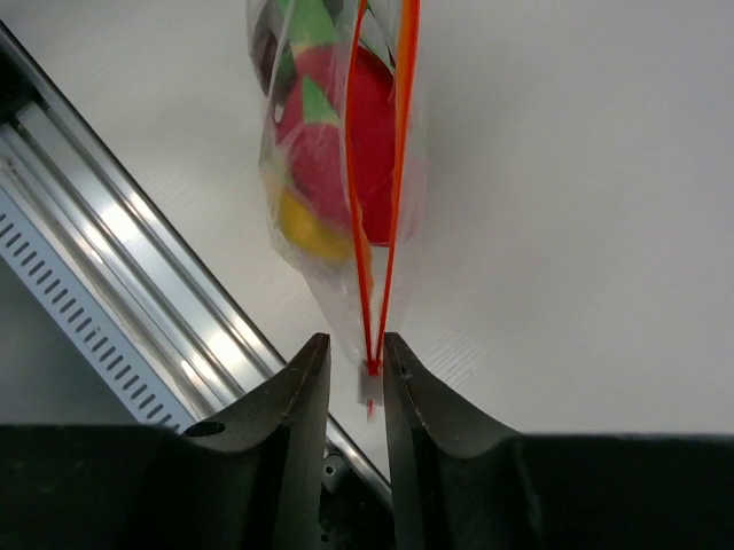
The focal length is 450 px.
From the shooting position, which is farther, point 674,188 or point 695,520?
point 674,188

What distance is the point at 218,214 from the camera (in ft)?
1.271

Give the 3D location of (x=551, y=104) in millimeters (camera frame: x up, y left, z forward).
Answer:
(149, -157, 380)

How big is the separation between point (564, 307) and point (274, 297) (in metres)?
0.245

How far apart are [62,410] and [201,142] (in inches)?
10.42

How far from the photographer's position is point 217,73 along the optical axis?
39.1 centimetres

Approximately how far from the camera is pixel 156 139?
0.390 metres

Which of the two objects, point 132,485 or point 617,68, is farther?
point 617,68

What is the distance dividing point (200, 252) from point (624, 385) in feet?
1.234

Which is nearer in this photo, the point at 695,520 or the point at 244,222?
the point at 695,520

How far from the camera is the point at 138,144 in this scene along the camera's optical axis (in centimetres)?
39.1

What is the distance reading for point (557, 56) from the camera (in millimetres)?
381

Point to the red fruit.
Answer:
(344, 138)

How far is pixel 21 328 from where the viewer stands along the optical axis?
0.392 metres

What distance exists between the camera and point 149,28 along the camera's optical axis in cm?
39.4

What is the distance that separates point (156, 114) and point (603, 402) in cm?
45.7

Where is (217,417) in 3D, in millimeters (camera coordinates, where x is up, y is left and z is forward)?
(-24, 26, 78)

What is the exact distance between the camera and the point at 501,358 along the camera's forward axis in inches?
14.81
